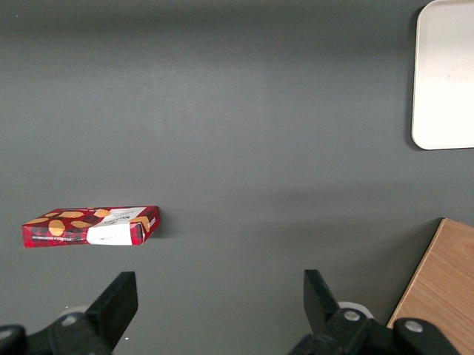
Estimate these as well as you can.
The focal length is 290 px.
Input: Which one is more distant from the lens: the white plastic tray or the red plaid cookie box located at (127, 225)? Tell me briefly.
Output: the white plastic tray
